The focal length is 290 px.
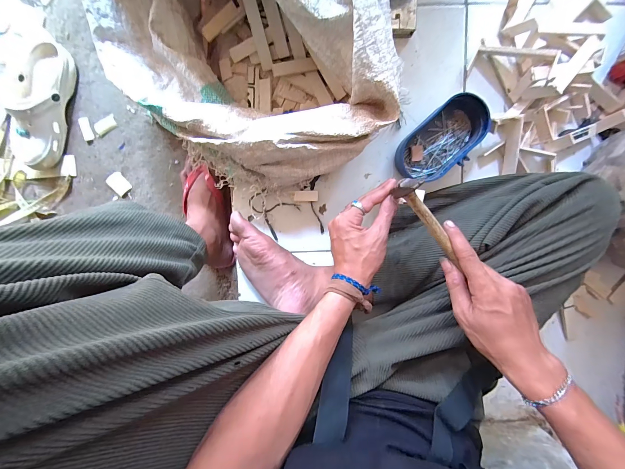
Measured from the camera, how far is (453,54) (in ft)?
1.54

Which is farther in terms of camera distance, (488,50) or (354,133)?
(488,50)

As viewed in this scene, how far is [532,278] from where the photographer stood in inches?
14.86

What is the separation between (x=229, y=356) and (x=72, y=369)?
11.9cm

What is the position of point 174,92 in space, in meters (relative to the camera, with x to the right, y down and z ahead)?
(-0.209, -0.214, 0.430)

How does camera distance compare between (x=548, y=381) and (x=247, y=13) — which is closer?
(x=548, y=381)

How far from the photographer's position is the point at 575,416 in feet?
0.92

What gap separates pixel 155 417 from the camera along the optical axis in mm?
217

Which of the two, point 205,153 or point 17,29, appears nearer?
point 205,153

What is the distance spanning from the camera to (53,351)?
15.8 centimetres

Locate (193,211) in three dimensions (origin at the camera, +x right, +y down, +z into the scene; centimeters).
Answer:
(-21.5, -4.1, 51.8)

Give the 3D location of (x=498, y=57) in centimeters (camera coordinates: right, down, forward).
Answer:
(29.7, -28.3, 45.5)

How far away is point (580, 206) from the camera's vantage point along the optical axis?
365 mm

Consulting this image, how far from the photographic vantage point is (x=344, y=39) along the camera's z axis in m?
0.33

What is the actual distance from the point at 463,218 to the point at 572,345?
357 millimetres

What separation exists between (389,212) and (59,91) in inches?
26.20

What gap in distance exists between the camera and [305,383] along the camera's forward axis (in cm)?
29.6

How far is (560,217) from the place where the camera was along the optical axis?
373 millimetres

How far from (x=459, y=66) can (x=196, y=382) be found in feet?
1.88

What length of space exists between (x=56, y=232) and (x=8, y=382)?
174 mm

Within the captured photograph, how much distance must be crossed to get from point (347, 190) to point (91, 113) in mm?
547

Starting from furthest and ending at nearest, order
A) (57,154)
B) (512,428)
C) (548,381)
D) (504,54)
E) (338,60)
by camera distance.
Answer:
(57,154)
(512,428)
(504,54)
(338,60)
(548,381)

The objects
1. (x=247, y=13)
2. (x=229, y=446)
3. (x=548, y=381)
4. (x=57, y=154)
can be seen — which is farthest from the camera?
(x=57, y=154)
